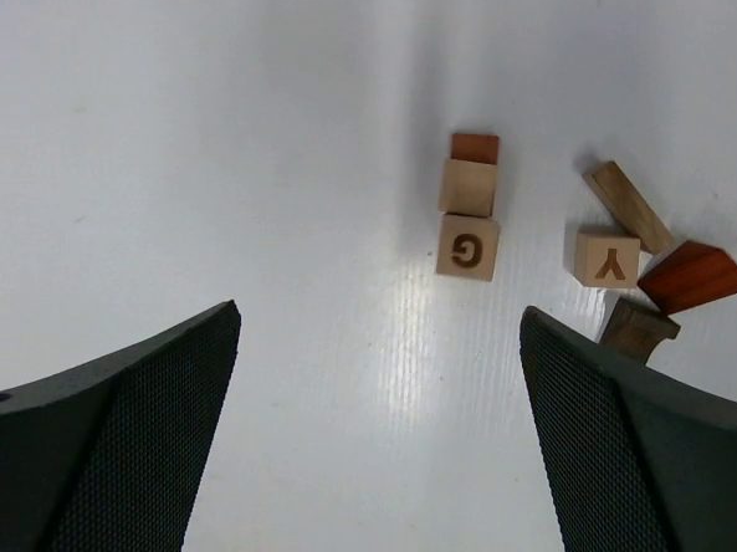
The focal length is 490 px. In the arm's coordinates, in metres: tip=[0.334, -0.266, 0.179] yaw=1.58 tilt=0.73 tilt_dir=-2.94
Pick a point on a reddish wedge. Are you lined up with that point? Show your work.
Reddish wedge: pixel (695, 277)
Going straight down, the gripper lands at: (436, 240)
Error right in the image ≈ 0.151 m
Error up in the image ≈ -0.014 m
Image right, in the arm's axes = (cos(yaw), sin(yaw)) = (cos(1.58), sin(1.58)) = (-0.009, 1.000)
Image up, in the arm's axes = (-sin(yaw), cos(yaw)) = (-1.000, -0.009)
Move = error right × image right + error up × image up = 0.151 × (-0.009, 1.000) + (-0.014) × (-1.000, -0.009) = (0.013, 0.151) m
New position = tip + move = (0.334, -0.266) + (0.013, 0.151) = (0.347, -0.115) m
Distance to move = √(0.013² + 0.151²) = 0.152 m
Lined up (within 0.02 m)? 0.152 ≥ 0.02, so no
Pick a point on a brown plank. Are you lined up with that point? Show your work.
Brown plank: pixel (628, 204)
Going straight down, the gripper lands at: (436, 240)
Error right in the image ≈ 0.110 m
Error up in the image ≈ 0.027 m
Image right, in the arm's axes = (cos(yaw), sin(yaw)) = (cos(1.58), sin(1.58)) = (-0.009, 1.000)
Image up, in the arm's axes = (-sin(yaw), cos(yaw)) = (-1.000, -0.009)
Move = error right × image right + error up × image up = 0.110 × (-0.009, 1.000) + 0.027 × (-1.000, -0.009) = (-0.028, 0.110) m
New position = tip + move = (0.334, -0.266) + (-0.028, 0.110) = (0.306, -0.156) m
Distance to move = √((-0.028)² + 0.110²) = 0.114 m
Lined up (within 0.02 m)? 0.114 ≥ 0.02, so no
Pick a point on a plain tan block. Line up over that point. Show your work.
Plain tan block: pixel (467, 187)
Going straight down, the gripper lands at: (436, 240)
Error right in the image ≈ 0.021 m
Error up in the image ≈ 0.036 m
Image right, in the arm's axes = (cos(yaw), sin(yaw)) = (cos(1.58), sin(1.58)) = (-0.009, 1.000)
Image up, in the arm's axes = (-sin(yaw), cos(yaw)) = (-1.000, -0.009)
Move = error right × image right + error up × image up = 0.021 × (-0.009, 1.000) + 0.036 × (-1.000, -0.009) = (-0.036, 0.021) m
New position = tip + move = (0.334, -0.266) + (-0.036, 0.021) = (0.298, -0.245) m
Distance to move = √((-0.036)² + 0.021²) = 0.042 m
Lined up to begin with (within 0.02 m)? 0.042 ≥ 0.02, so no
